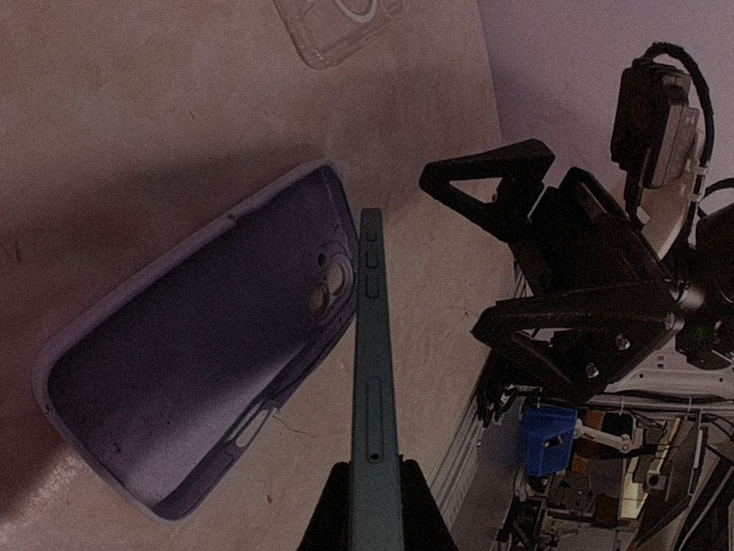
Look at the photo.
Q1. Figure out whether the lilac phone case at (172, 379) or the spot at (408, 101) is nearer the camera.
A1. the lilac phone case at (172, 379)

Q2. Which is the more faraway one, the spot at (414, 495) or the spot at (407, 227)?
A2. the spot at (407, 227)

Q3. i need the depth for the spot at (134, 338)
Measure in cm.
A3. 10.8 cm

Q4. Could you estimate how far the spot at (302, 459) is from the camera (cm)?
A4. 18.2 cm

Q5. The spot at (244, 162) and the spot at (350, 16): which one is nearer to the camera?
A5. the spot at (244, 162)

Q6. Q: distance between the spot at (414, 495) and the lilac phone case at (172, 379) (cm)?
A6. 8.8 cm

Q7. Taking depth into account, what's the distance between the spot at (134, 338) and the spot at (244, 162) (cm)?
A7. 7.7 cm

